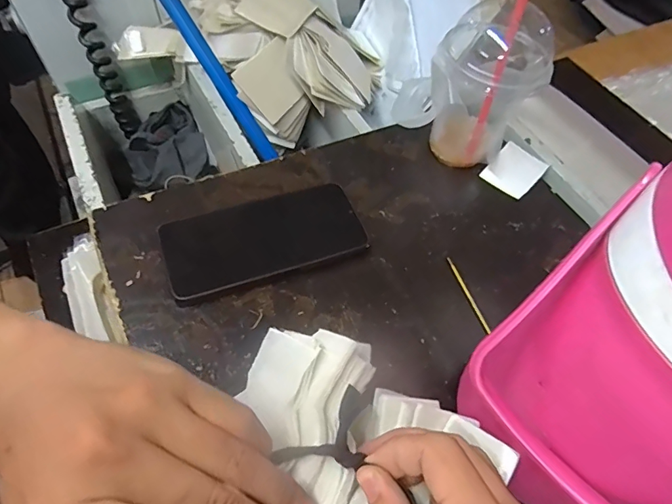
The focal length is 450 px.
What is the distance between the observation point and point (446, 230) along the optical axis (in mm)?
406

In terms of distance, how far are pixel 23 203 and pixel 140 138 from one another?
88.4 centimetres

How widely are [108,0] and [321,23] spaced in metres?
0.253

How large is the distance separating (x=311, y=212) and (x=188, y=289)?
0.117m

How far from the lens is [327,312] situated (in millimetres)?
348

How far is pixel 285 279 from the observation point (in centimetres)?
35.5

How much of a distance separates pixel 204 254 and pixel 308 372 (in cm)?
15.0

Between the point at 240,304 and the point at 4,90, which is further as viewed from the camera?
the point at 4,90

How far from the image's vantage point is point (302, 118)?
57.7 centimetres

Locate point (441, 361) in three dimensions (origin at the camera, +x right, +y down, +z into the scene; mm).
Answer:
(78, 81, 333)

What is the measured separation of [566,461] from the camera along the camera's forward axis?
206 mm

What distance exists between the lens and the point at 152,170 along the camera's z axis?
2.005ft

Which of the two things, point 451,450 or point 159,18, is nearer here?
point 451,450

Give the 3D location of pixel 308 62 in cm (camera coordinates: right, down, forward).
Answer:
(-3.0, -21.2, 50.2)

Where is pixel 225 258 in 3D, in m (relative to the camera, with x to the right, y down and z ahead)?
(-0.087, 0.005, 0.352)

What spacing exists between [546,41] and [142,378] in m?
0.378

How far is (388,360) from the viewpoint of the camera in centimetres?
33.1

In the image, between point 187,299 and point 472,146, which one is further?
point 472,146

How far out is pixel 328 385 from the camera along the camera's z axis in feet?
0.813

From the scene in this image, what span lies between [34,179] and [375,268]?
1206mm

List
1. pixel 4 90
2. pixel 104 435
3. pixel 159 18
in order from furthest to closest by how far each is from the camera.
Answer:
pixel 4 90 → pixel 159 18 → pixel 104 435

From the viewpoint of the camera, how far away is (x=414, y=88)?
48.4cm

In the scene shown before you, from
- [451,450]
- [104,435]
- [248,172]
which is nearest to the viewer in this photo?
[104,435]
